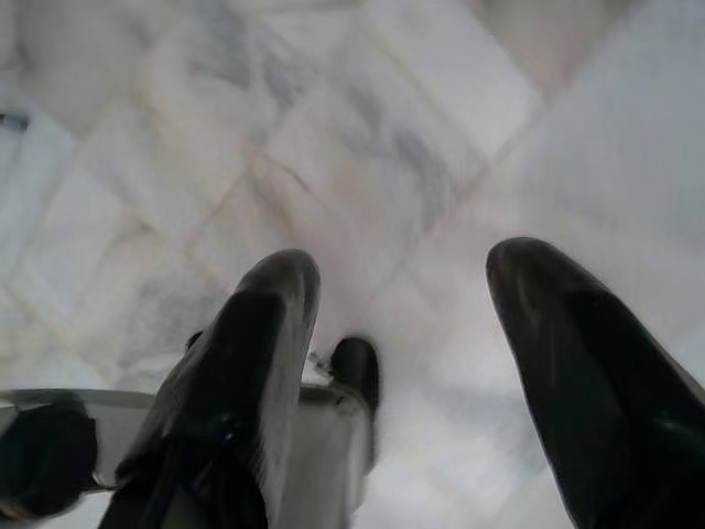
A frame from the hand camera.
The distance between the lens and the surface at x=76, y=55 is 84 centimetres.
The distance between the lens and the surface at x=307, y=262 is 10 centimetres.
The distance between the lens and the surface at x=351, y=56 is 66 centimetres.
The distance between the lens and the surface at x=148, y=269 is 71 centimetres.
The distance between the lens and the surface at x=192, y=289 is 69 centimetres.
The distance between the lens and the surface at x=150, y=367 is 70 centimetres.
